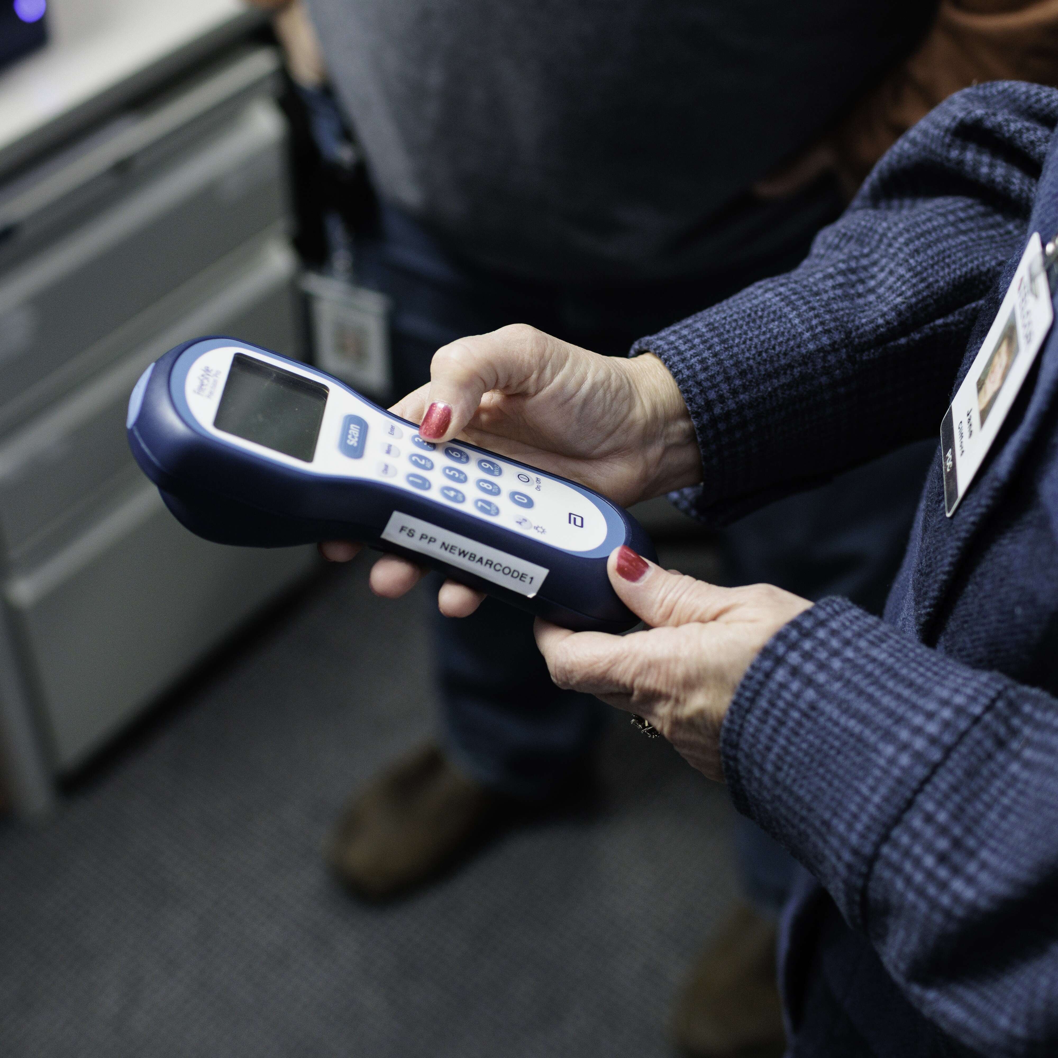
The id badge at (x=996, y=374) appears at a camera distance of 57.3 cm.
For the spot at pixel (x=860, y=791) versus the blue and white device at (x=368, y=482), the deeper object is the blue and white device at (x=368, y=482).
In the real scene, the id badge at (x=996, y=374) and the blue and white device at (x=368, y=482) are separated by 21.8 cm, point to point.
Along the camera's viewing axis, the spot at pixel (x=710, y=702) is 59.2 cm out.
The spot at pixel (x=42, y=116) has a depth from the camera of 84.7 cm.
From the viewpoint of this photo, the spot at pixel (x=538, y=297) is 89.3 cm away.
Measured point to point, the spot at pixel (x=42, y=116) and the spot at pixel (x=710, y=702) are 46.4 cm apart.
